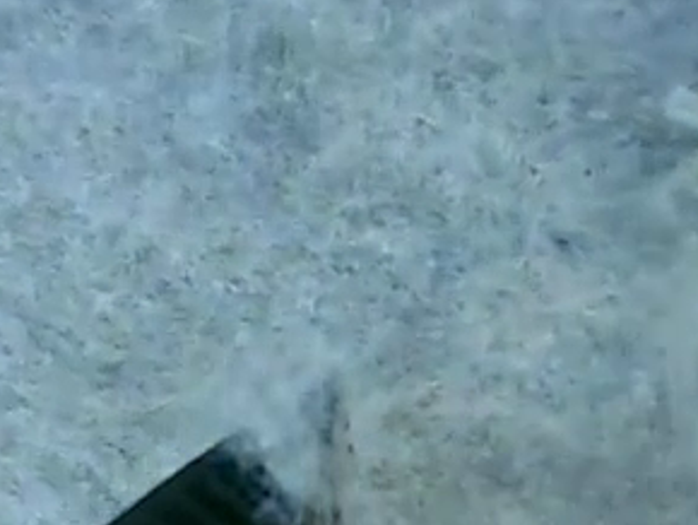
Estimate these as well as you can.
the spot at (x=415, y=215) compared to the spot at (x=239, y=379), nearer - the spot at (x=415, y=215)
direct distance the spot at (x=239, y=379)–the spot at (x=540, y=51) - 6.3 cm
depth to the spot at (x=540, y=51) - 10.8 cm
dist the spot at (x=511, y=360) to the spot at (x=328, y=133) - 3.7 cm
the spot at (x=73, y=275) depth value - 14.2 cm
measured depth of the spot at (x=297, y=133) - 12.1 cm
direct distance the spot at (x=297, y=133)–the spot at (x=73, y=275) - 4.0 cm
